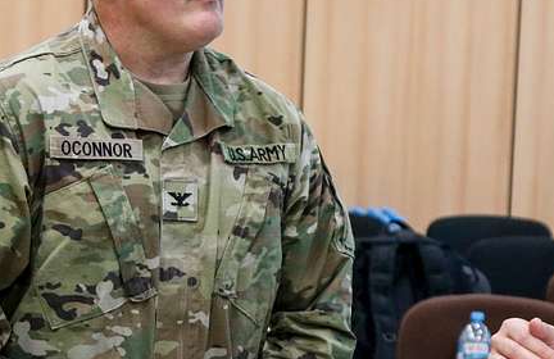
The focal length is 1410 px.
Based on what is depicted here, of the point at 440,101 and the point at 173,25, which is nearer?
the point at 173,25

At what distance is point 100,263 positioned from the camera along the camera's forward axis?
81.7 inches

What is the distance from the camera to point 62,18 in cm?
754

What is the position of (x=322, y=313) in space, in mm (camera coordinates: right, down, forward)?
(73, 216, 2265)

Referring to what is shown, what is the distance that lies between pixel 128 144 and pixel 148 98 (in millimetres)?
85

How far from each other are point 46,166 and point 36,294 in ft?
0.62

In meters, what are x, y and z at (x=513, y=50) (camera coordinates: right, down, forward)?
(1.42, -0.77, 8.48)

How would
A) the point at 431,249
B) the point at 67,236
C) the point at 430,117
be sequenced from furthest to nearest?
the point at 430,117 → the point at 431,249 → the point at 67,236

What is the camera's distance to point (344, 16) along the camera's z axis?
8.37 metres

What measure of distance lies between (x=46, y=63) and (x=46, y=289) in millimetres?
349

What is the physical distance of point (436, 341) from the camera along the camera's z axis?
173 inches

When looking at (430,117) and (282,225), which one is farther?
(430,117)

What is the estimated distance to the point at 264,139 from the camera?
7.31ft

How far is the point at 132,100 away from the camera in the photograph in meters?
2.14

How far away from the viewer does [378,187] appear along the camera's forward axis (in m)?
8.45

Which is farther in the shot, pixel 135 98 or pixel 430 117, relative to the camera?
pixel 430 117

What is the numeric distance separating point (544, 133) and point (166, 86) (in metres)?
6.57

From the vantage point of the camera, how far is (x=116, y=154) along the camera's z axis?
210cm

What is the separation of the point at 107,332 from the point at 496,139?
6.63m

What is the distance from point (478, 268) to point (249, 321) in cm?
387

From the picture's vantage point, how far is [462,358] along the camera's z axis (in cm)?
432

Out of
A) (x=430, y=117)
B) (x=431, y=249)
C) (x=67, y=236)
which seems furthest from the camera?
(x=430, y=117)

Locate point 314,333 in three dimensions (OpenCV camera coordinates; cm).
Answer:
(6, 25, 224)
